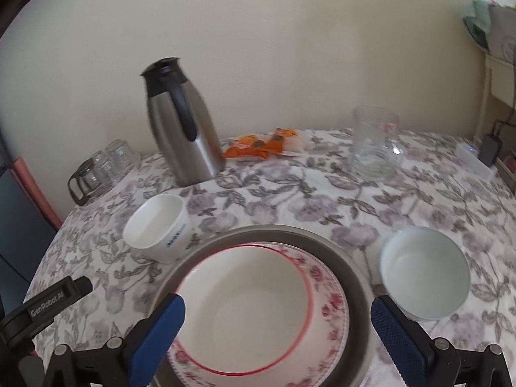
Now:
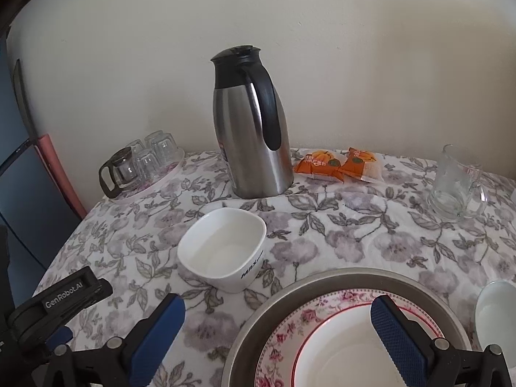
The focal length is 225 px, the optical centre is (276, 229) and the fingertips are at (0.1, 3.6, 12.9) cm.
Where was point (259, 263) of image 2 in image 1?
[185, 235]
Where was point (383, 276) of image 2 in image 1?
[277, 230]
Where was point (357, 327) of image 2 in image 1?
[242, 272]
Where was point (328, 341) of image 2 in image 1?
[213, 287]
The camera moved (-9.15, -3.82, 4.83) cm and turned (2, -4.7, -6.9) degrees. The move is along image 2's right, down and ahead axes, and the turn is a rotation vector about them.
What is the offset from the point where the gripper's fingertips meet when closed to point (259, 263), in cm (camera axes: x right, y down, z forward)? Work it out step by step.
Match in image 1: (185, 235)
Lens distortion: too large to triangulate
Depth ≈ 28.4 cm
Right of the camera = (x - centre x) * depth / focal length = (259 - 276) * 28.4 / 225 = -2.1 cm
Down from the camera = (y - centre y) * depth / focal length = (263 - 229) * 28.4 / 225 = 4.3 cm
From the fingertips = (right, down, depth) - fingertips = (-2.1, 4.3, 28.4) - (0.1, 3.6, 12.9) = (-2.2, 0.7, 15.5) cm
Between the fingers? no
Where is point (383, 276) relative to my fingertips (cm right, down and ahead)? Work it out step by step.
Match in image 1: (277, 230)
Lens distortion: too large to triangulate
Depth ≈ 21.5 cm
Right of the camera ≈ 11.4 cm
Down from the camera ≈ 5.0 cm
From the fingertips = (right, down, depth) - fingertips = (11.4, 5.0, 21.5) - (0.1, 3.6, 12.9) = (11.3, 1.4, 8.6) cm
Between the fingers? no
